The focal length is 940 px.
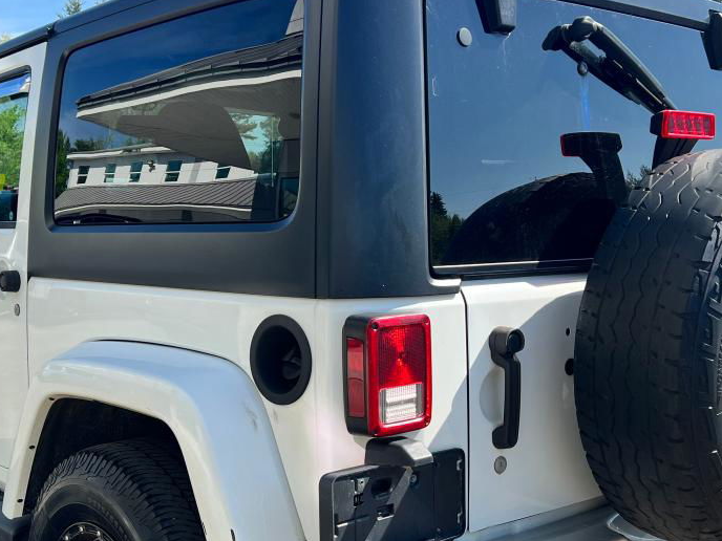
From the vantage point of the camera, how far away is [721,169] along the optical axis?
7.06 ft

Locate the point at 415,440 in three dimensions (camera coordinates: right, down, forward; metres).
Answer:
(0.11, 0.36, 1.99)

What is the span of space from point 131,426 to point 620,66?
65.1 inches

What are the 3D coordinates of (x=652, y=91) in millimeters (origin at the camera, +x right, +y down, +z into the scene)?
(773, -474, 2579)

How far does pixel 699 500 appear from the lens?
2.01m

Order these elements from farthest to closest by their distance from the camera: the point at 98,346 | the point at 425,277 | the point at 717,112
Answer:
the point at 717,112 > the point at 98,346 > the point at 425,277

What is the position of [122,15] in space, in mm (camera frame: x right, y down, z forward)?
(-667, -711, 2651)

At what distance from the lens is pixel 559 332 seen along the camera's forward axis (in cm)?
229

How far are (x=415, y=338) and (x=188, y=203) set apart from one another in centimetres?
73

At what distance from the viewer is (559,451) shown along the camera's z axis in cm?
229

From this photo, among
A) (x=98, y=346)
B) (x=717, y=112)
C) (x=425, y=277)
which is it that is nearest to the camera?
(x=425, y=277)

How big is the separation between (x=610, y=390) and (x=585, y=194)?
0.60 metres

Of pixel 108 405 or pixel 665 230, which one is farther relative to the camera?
pixel 108 405

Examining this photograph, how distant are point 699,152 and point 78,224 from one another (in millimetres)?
1690

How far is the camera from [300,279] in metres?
1.96

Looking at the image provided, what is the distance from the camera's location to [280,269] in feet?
6.59

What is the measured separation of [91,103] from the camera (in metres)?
2.74

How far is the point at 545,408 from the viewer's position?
2253mm

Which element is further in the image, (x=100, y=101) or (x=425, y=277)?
(x=100, y=101)

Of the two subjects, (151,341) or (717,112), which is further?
(717,112)

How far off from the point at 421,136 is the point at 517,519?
923 millimetres

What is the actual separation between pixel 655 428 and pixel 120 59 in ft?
5.64

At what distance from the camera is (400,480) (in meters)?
1.95
